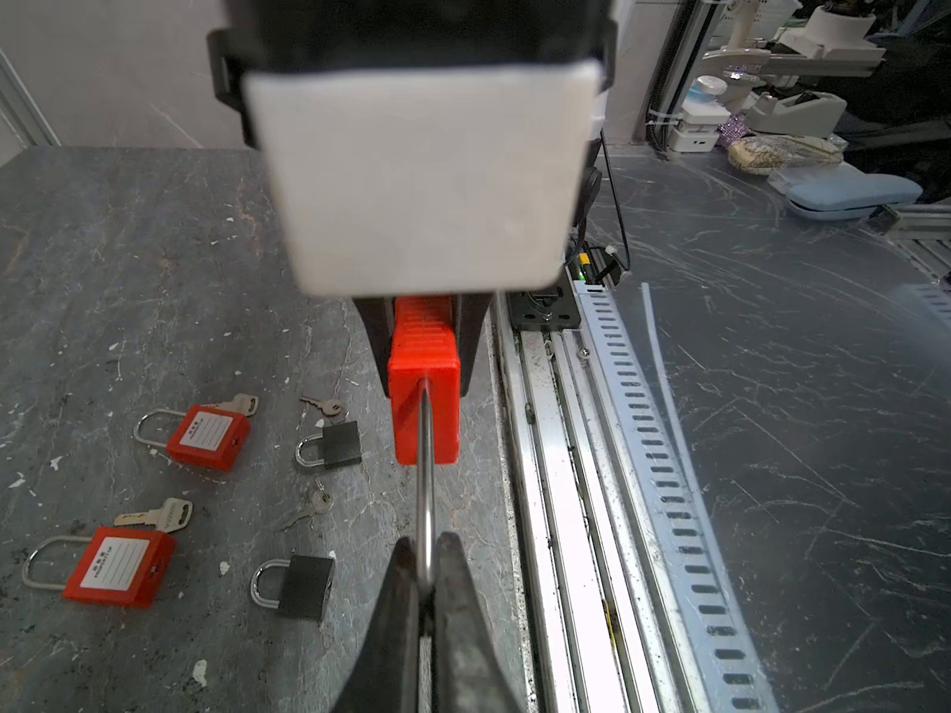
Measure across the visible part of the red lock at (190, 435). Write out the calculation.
True size ≈ 4.2 cm
Edges: (185, 462), (197, 405)
Apparent size = √((197 - 185)² + (462 - 405)²) = 58 px
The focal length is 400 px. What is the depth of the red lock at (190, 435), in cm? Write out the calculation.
Distance = focal length · true size / apparent size = 400 · 4.2 / 58 = 29.0 cm
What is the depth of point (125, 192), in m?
0.56
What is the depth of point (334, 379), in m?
0.37
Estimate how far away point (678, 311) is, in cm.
42.3
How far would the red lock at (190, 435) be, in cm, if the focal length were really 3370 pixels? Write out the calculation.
Distance = focal length · true size / apparent size = 3370 · 4.2 / 58 = 244.0 cm
